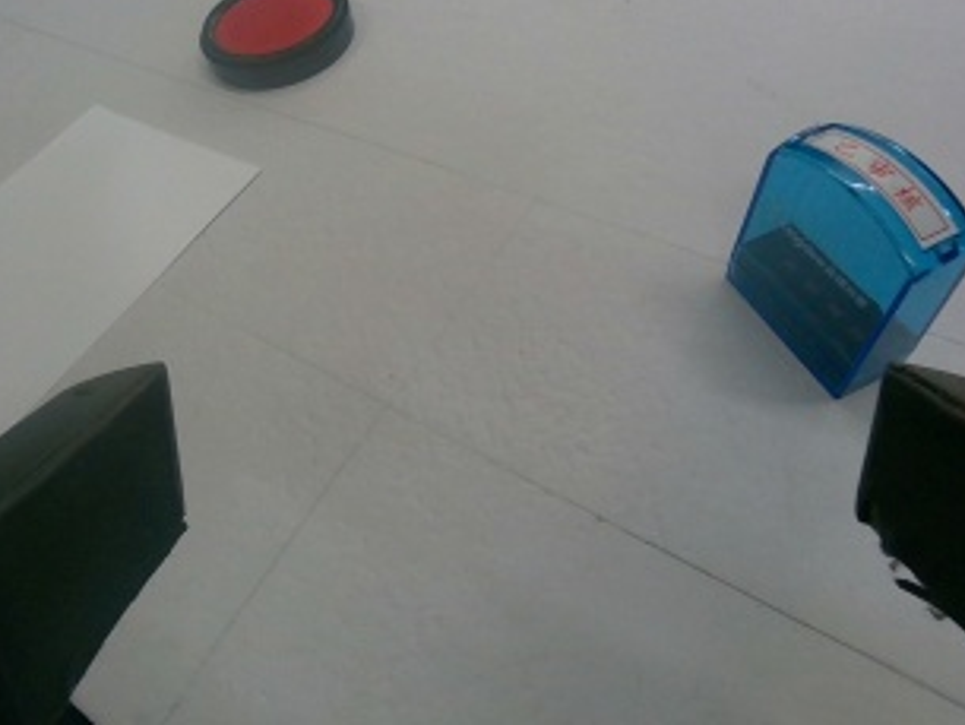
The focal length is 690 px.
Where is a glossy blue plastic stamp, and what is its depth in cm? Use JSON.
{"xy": [859, 245], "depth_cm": 15.4}
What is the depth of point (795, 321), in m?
0.187
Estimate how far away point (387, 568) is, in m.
0.180
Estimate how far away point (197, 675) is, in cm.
17.2
